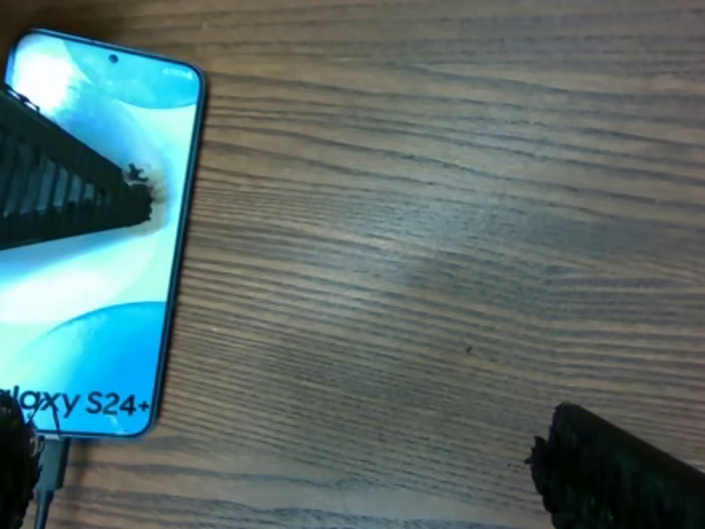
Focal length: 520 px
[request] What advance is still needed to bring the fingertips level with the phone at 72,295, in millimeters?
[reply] 113 millimetres
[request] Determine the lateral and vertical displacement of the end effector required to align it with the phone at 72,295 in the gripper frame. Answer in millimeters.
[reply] 94 millimetres left; 40 millimetres down
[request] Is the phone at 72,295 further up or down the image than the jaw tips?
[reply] up
